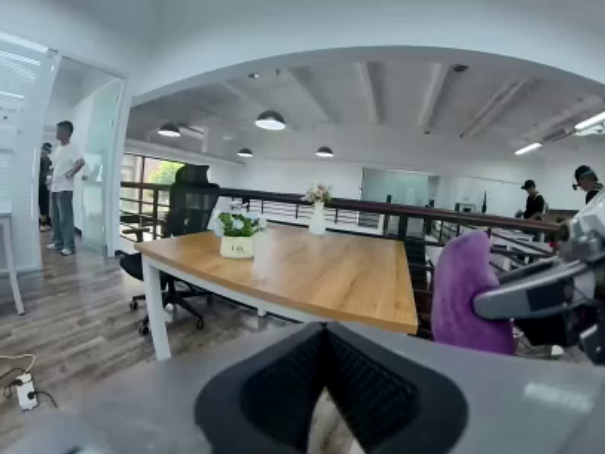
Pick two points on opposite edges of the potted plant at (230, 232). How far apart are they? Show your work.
True size ~ 15.1 cm
Endpoints: (212, 227), (253, 240)
Apparent size = sqrt((253 - 212)**2 + (240 - 227)**2) = 43 px
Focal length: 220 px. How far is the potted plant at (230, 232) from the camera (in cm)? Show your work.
Distance = focal length * true size / apparent size = 220 * 15.1 / 43 = 77.3 cm
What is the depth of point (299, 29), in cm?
161.4
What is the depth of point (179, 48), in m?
2.140
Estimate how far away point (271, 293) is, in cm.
53.0
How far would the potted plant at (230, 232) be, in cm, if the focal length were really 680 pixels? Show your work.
Distance = focal length * true size / apparent size = 680 * 15.1 / 43 = 238.8 cm
